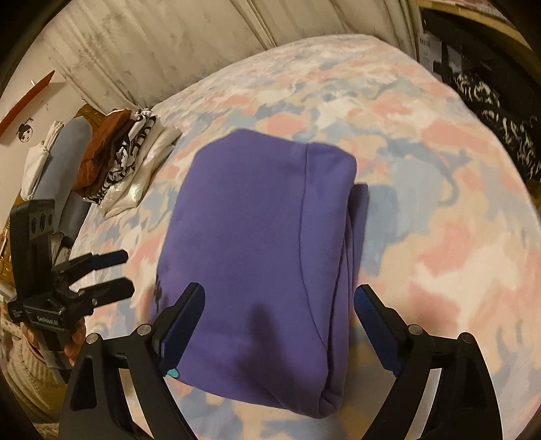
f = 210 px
The estimated depth of the spot at (405, 312) from the camera is 19.1 cm.
Between the spot at (394, 253) and the spot at (405, 310), the one more in the foreground is the spot at (405, 310).
Between the spot at (158, 101) and the spot at (431, 308), the greater distance from the camera belongs to the spot at (158, 101).
A straight line from the spot at (431, 308) to the spot at (360, 159) would be 24.4 cm long.
Comparing the spot at (360, 159) and the spot at (398, 245), the more distant object is the spot at (360, 159).
